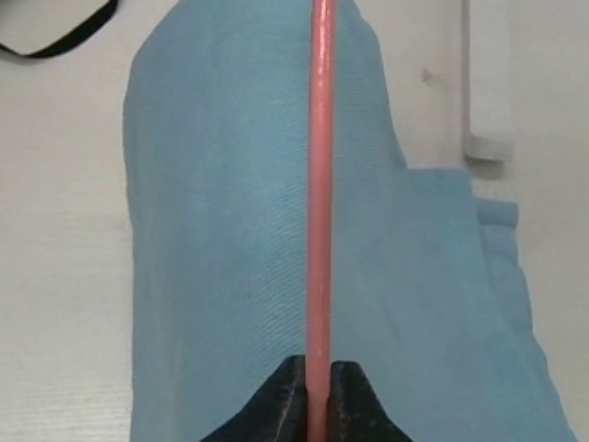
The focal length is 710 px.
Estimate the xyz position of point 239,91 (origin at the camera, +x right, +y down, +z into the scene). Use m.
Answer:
(-0.018, -0.042, 0.241)

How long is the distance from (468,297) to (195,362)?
0.253 meters

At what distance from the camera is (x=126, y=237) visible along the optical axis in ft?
1.419

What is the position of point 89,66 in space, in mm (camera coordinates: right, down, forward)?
(-132, -99, 483)

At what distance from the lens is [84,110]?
46.8 cm

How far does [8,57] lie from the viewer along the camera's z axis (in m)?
0.479

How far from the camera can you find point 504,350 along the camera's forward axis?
1.333 feet

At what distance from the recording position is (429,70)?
506 mm

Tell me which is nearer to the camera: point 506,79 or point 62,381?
point 62,381

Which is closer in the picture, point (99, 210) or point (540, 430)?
point (540, 430)

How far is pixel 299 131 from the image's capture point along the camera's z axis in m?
0.230

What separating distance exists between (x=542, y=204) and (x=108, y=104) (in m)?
0.290

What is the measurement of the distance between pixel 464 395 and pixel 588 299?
0.401 feet

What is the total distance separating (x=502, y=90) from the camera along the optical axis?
0.481m

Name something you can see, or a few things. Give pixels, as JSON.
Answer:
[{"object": "hanger", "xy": [319, 119]}]

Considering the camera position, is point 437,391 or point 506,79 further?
point 506,79

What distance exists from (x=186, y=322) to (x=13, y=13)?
0.358 metres

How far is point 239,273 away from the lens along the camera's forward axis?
0.208 meters
